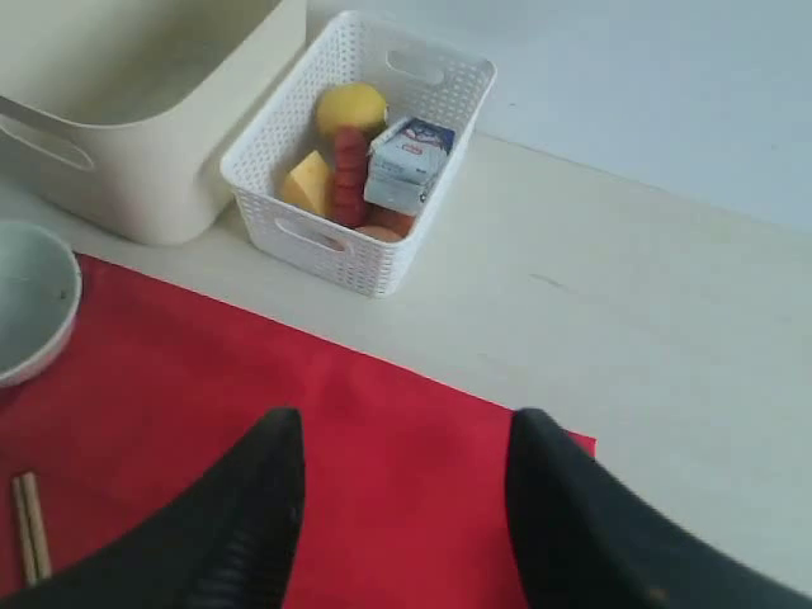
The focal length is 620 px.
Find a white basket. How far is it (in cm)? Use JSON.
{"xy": [429, 81], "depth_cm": 55.6}
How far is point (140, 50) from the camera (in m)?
0.572
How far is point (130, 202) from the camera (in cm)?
44.5
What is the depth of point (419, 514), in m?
0.406
